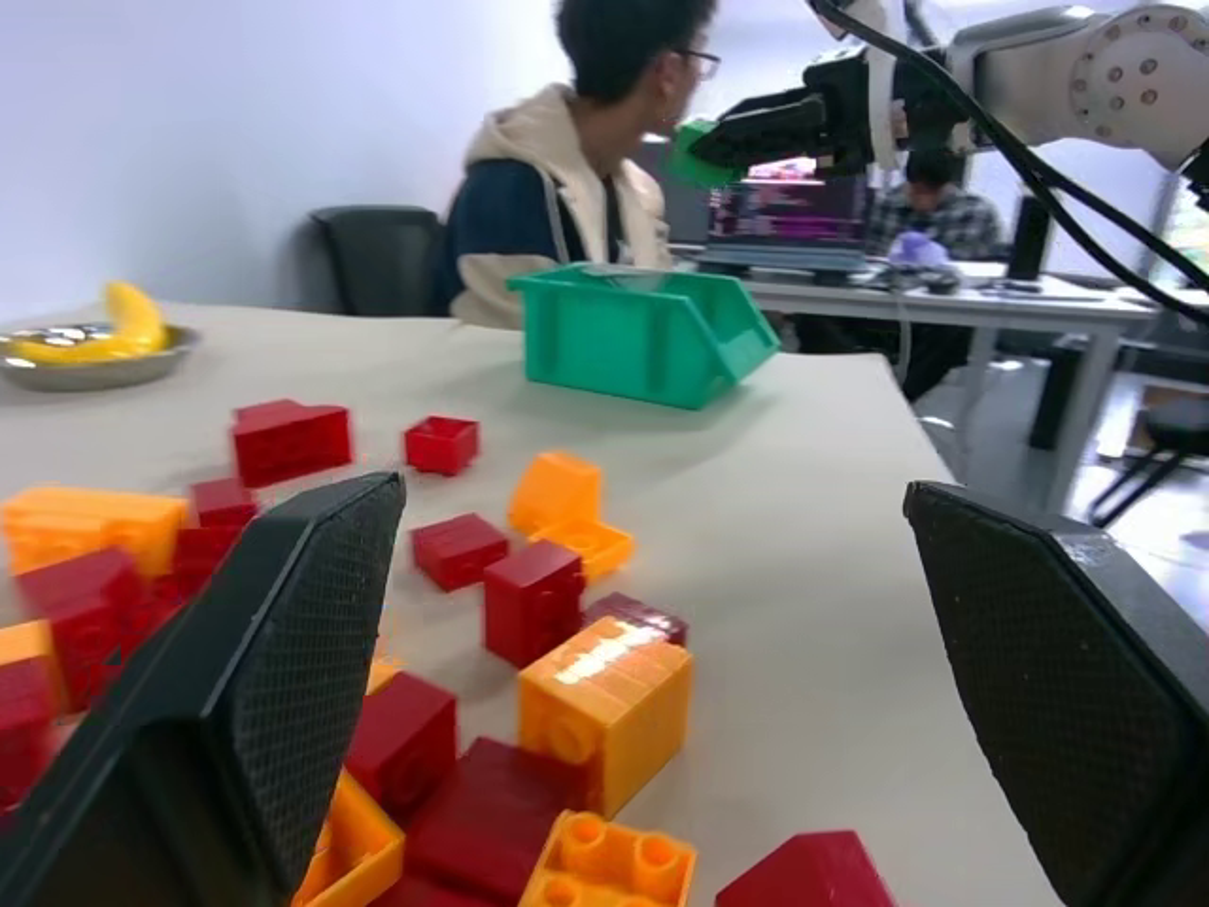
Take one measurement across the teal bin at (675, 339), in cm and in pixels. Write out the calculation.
Actual size ~ 22.9 cm
Edges: (522, 327), (778, 348)
Size in pixels = sqrt((778 - 522)**2 + (348 - 327)**2) = 257 px
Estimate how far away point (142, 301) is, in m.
0.607
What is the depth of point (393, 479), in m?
0.102
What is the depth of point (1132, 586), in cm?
6.8
